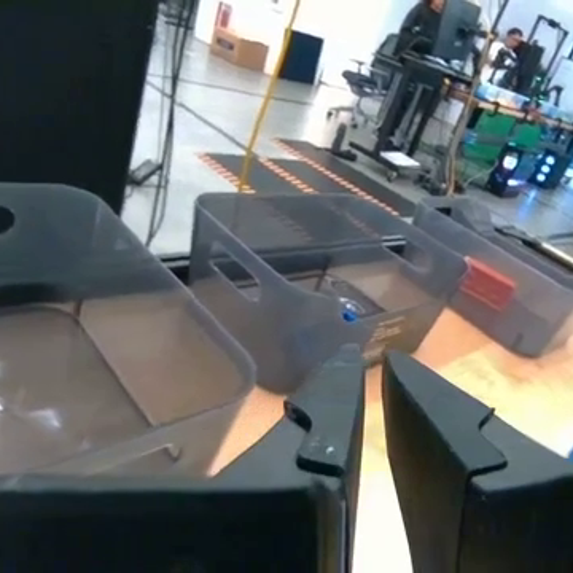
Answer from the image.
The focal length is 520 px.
Operator: After a quarter turn to the right, which edge would the bin @ x=23, y=355 be closer to, the bottom or top?
Robot: top
Operator: Going by the picture, should the bin @ x=23, y=355 be shifted right or left to make it less off-centre?
Robot: right
